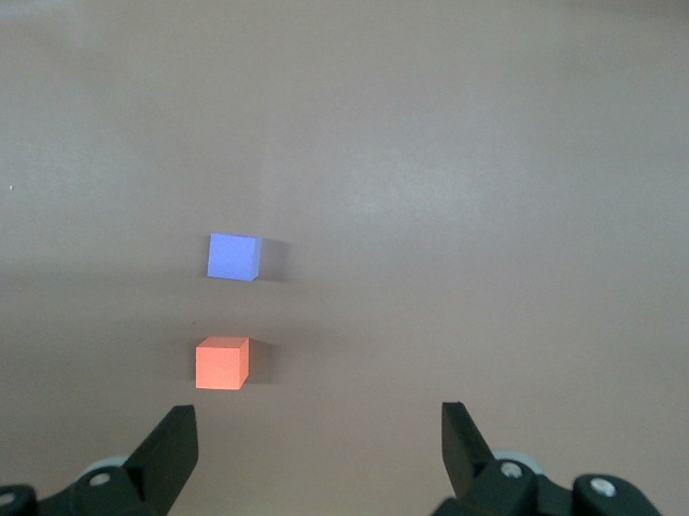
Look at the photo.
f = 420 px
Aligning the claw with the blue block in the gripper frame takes 5.4 inches to the left and 0.9 inches up.
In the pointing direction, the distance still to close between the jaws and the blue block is 16.0 inches.
